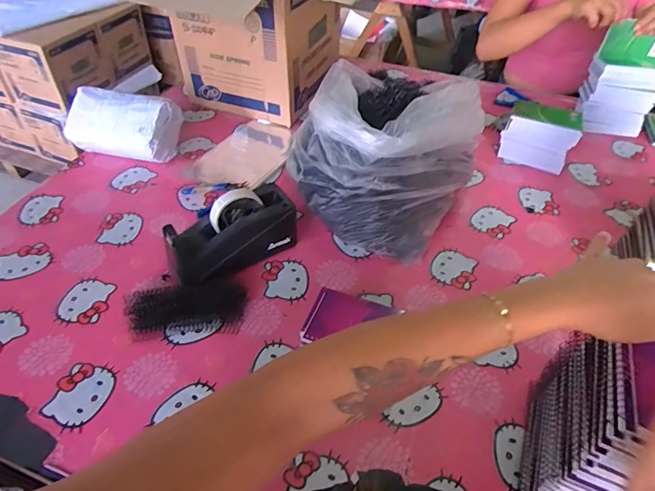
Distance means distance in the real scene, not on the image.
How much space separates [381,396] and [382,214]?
0.42 metres

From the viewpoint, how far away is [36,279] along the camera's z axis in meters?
0.70

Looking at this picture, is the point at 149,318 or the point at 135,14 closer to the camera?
the point at 149,318

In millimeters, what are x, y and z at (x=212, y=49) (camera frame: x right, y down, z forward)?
(-260, -442, 981)

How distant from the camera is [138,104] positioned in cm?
86.4

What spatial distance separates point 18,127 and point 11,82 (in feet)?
0.97

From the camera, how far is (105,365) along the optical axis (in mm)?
591

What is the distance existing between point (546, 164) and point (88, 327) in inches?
35.63

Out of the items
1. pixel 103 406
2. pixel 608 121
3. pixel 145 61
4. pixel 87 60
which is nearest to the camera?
pixel 103 406

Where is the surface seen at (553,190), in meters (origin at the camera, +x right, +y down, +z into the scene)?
(0.467, -0.115, 0.898)

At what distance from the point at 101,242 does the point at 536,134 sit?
0.86 metres

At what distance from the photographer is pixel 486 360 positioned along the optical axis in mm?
609

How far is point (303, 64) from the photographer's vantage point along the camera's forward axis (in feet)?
3.23

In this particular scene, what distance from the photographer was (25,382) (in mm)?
572

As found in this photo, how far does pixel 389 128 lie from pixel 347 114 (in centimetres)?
7.8

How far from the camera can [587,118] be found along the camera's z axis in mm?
1049

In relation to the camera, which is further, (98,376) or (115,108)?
(115,108)

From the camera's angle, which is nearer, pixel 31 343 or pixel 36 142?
pixel 31 343

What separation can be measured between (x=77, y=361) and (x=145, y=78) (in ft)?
7.45

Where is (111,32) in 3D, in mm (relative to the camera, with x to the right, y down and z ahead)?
(-1088, -1076, 2188)

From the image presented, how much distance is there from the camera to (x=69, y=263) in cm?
72.0

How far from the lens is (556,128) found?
861mm

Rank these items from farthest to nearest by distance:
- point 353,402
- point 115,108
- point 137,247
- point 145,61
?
1. point 145,61
2. point 115,108
3. point 137,247
4. point 353,402
